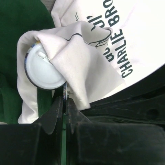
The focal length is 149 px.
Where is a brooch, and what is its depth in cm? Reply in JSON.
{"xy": [42, 70], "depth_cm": 12.2}
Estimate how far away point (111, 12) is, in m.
0.27
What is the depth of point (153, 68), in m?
0.35
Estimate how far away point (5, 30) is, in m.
0.21
